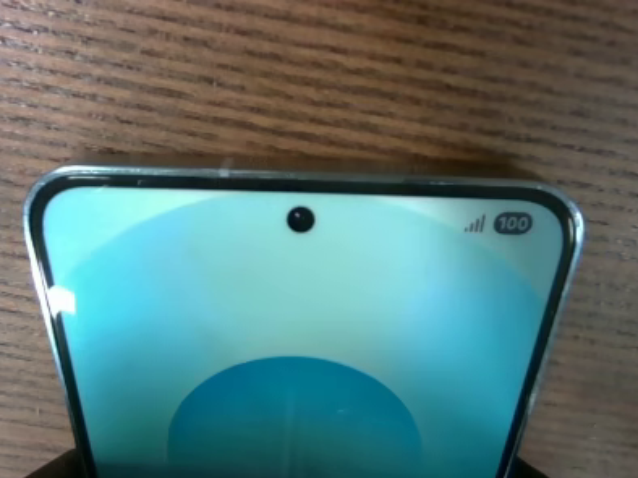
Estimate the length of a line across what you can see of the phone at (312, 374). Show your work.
Actual size ≈ 6.8 cm
Edges: (60, 374), (538, 374)
Size in the image = 538 - 60 = 478 px
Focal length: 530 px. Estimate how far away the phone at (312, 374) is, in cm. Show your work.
Distance = focal length * actual size / size in the image = 530 * 6.8 / 478 = 7.5 cm
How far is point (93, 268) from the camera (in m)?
0.07
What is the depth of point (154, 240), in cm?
6.6
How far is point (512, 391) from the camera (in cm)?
7.6
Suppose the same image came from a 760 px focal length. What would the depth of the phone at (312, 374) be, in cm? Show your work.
Distance = focal length * actual size / size in the image = 760 * 6.8 / 478 = 10.8 cm
